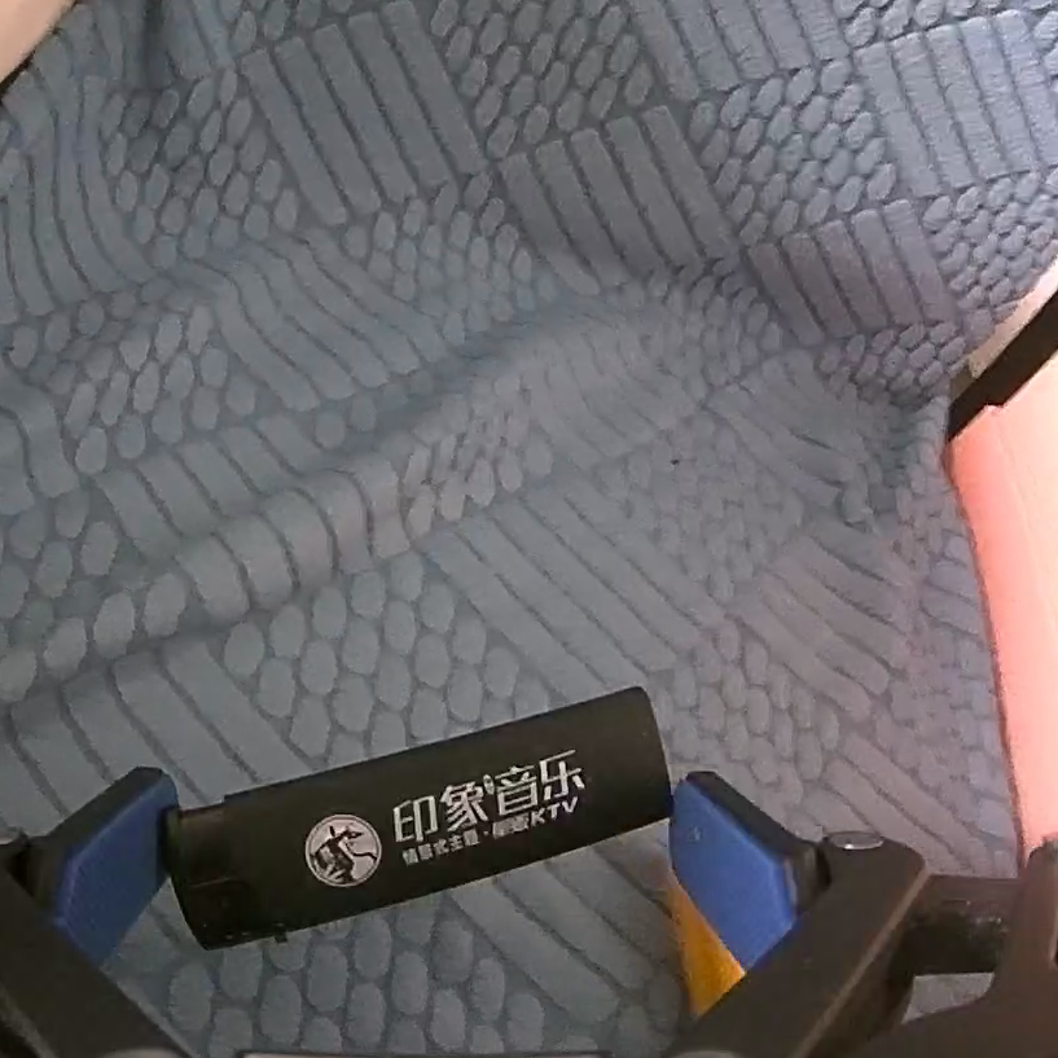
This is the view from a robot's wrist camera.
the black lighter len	2.8 inches
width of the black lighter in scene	0.8 inches
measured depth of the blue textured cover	10.4 inches
